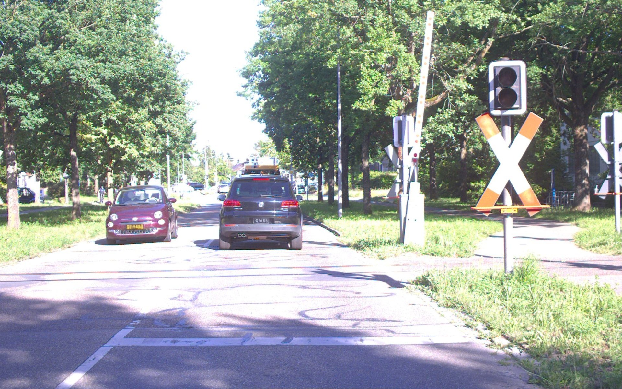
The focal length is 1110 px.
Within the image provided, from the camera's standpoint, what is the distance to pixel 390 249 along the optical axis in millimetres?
22157

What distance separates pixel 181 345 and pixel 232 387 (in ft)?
7.31

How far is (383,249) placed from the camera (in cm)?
2280

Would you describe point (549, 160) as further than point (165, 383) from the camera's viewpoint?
Yes

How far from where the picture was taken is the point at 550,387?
792cm

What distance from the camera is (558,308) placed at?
36.4 ft

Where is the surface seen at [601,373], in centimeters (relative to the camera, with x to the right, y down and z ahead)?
(213, 132, 809)

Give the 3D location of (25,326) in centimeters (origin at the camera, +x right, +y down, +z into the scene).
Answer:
(-303, 144, 1186)

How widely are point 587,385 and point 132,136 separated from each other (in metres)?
51.7

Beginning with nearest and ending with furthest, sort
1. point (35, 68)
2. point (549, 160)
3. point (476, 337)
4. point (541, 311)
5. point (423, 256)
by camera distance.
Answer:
point (476, 337), point (541, 311), point (423, 256), point (35, 68), point (549, 160)

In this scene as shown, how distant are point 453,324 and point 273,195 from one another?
12.1 metres

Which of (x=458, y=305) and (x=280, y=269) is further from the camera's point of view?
(x=280, y=269)

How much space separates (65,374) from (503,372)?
3397 mm

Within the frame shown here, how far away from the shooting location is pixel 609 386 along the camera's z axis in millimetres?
7472

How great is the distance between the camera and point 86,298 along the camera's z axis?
14.4 meters

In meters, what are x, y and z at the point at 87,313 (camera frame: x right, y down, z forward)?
(-2.56, 1.42, 12.86)

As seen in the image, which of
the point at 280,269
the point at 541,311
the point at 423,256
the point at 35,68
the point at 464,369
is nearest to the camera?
the point at 464,369

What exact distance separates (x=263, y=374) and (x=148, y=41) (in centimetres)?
3037

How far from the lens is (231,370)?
344 inches

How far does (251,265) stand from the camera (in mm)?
19601

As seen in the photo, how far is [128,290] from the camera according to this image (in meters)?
15.6

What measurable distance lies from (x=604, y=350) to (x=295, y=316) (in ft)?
13.8
